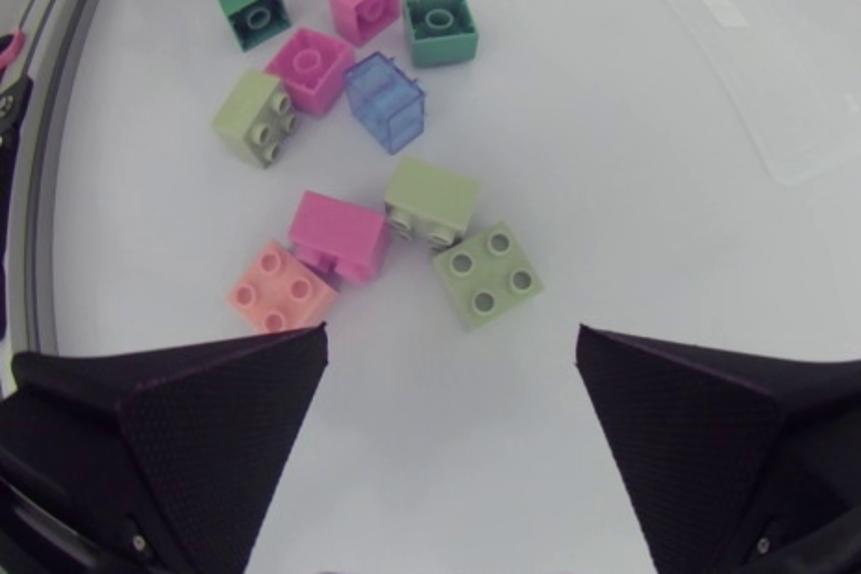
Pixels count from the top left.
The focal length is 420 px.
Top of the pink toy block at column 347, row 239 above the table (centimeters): 3.1
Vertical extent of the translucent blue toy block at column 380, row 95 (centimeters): 3.0
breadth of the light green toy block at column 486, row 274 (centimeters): 3.0
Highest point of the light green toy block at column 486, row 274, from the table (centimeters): 2.1
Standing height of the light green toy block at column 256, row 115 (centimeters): 3.1
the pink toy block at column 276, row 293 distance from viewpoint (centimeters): 14.6
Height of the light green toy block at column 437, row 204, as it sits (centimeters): 3.0
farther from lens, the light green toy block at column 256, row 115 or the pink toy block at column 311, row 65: pink toy block
